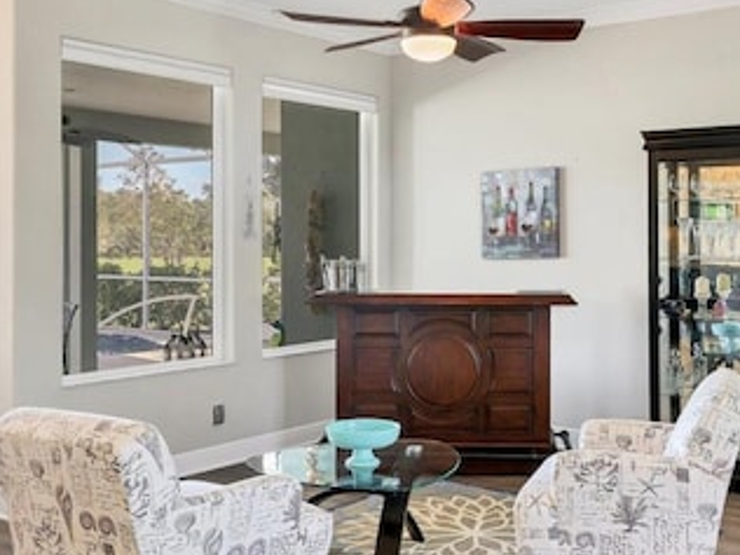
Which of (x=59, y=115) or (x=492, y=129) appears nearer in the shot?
(x=59, y=115)

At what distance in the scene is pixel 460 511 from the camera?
4.80m

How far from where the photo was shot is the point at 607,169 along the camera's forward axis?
5.92 meters

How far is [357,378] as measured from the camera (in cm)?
572

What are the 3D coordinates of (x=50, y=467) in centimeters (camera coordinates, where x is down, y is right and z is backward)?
(54, -91, -289)

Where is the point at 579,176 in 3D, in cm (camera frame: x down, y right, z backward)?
(-66, 138, -606)

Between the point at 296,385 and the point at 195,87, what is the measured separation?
2034 mm

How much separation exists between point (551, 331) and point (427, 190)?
1552 mm

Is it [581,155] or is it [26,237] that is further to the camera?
[581,155]

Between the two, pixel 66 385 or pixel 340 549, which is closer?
pixel 340 549

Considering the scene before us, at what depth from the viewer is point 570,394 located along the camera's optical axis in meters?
6.17

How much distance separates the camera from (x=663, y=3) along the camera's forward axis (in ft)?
18.1

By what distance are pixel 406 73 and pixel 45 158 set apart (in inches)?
111

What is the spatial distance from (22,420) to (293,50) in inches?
151

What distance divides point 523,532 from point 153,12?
3635 millimetres

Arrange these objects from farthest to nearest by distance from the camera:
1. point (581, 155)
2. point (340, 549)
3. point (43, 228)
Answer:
point (581, 155) → point (43, 228) → point (340, 549)

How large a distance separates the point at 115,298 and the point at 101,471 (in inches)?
126

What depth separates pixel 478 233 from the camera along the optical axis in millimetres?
6575

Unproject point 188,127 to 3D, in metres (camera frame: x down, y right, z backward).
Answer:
(-0.92, -1.09, -5.87)

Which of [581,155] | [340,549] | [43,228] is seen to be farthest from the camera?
[581,155]

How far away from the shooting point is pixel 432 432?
18.3 feet

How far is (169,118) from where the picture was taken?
5799mm

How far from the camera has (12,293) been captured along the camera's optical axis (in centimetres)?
498
